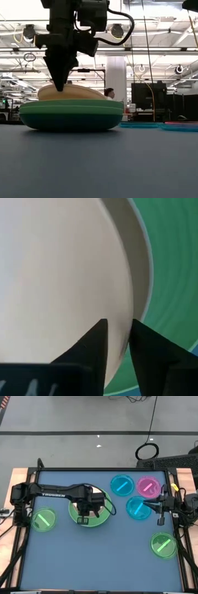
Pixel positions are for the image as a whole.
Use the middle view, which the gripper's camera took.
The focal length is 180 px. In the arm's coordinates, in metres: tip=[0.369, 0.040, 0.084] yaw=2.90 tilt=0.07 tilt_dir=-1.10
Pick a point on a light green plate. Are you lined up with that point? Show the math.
Light green plate: at (189, 269)
Going straight down, the gripper lands at: (119, 329)
Gap right in the picture ≈ 0.057 m
Gap up in the picture ≈ 0.032 m
Picture right, in the arm's axes = (cos(yaw), sin(yaw)) = (cos(2.90), sin(2.90)) = (-0.971, 0.239)
Picture up, in the arm's axes = (-sin(yaw), cos(yaw)) = (-0.239, -0.971)
Move = gap right * picture right + gap up * picture up = 0.057 * (-0.971, 0.239) + 0.032 * (-0.239, -0.971) = (-0.063, -0.017) m
Target = tip + move = (0.369, 0.040) + (-0.063, -0.017) = (0.306, 0.023) m
Distance to move = sqrt((-0.063)^2 + (-0.017)^2) = 0.065 m
Lined up (within 0.02 m)? 0.065 >= 0.02, so no
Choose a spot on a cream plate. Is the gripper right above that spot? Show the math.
Cream plate: at (24, 269)
Going straight down, the gripper lands at: (119, 329)
Gap right in the picture ≈ -0.072 m
Gap up in the picture ≈ 0.033 m
Picture right, in the arm's axes = (cos(yaw), sin(yaw)) = (cos(2.90), sin(2.90)) = (-0.971, 0.239)
Picture up, in the arm's axes = (-sin(yaw), cos(yaw)) = (-0.239, -0.971)
Move = gap right * picture right + gap up * picture up = -0.072 * (-0.971, 0.239) + 0.033 * (-0.239, -0.971) = (0.062, -0.049) m
Target = tip + move = (0.369, 0.040) + (0.062, -0.049) = (0.431, -0.009) m
Distance to move = sqrt(0.062^2 + (-0.049)^2) = 0.079 m
Lined up (within 0.02 m)? 0.079 >= 0.02, so no
